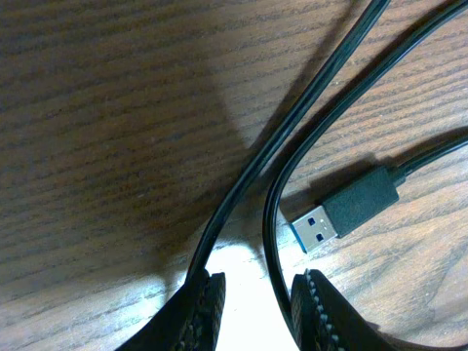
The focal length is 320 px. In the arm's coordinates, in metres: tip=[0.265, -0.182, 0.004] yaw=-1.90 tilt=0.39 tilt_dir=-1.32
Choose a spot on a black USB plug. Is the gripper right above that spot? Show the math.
Black USB plug: pixel (368, 195)
Going straight down, the gripper lands at: (241, 262)
Offset right in the image ≈ 0.044 m
Offset up in the image ≈ 0.022 m
Image right, in the arm's axes = (cos(yaw), sin(yaw)) = (cos(-1.90), sin(-1.90)) = (-0.323, -0.946)
Image up, in the arm's axes = (-sin(yaw), cos(yaw)) = (0.946, -0.323)
Move = offset right * image right + offset up * image up = 0.044 * (-0.323, -0.946) + 0.022 * (0.946, -0.323) = (0.007, -0.049) m
Goal = tip + move = (0.265, -0.182) + (0.007, -0.049) = (0.272, -0.231) m
Length of the move = sqrt(0.007^2 + (-0.049)^2) = 0.049 m
Lined up (within 0.02 m)? 0.049 >= 0.02, so no
